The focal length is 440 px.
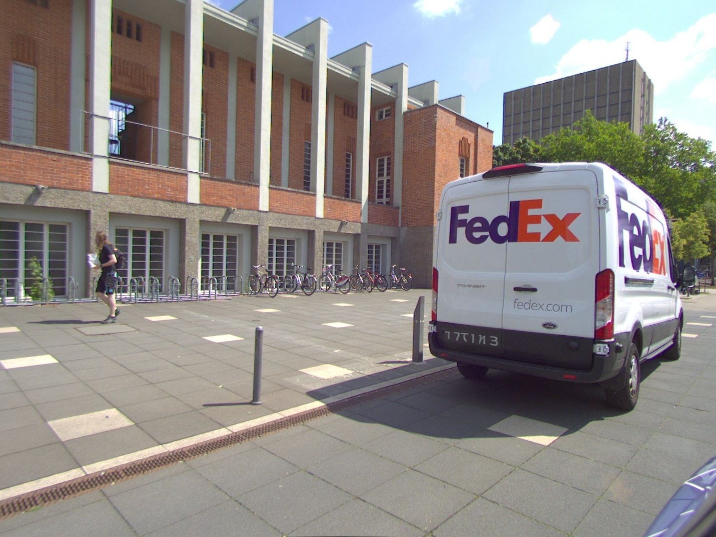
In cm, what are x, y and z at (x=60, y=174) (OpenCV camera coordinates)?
(-843, -257, 1228)

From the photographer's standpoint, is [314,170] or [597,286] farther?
[314,170]

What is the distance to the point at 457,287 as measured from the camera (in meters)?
5.18

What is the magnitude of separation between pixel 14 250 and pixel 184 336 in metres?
7.93

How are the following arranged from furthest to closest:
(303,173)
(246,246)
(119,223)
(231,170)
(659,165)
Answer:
(659,165)
(303,173)
(231,170)
(246,246)
(119,223)

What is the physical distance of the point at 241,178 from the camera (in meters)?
19.4

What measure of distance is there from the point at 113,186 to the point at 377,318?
354 inches

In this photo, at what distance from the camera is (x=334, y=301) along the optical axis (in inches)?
588

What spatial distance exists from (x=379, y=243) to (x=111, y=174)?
13560 mm

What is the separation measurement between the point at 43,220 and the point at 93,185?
5.37 ft

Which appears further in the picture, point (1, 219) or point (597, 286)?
point (1, 219)

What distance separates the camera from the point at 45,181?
12001 mm

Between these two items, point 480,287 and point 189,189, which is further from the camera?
point 189,189

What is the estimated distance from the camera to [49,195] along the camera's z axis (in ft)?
39.7

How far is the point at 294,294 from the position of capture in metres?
16.9

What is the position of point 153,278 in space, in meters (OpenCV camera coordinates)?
(-7.05, 0.33, 15.07)

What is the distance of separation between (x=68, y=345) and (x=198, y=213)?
8978 millimetres

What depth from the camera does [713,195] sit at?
48980mm

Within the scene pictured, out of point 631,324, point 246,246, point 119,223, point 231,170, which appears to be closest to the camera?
point 631,324

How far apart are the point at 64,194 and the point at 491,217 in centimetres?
1241

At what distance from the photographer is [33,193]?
11.8 metres

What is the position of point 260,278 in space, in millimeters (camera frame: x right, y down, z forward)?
(-3503, 336, 15816)

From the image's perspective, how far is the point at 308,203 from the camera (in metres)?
19.0
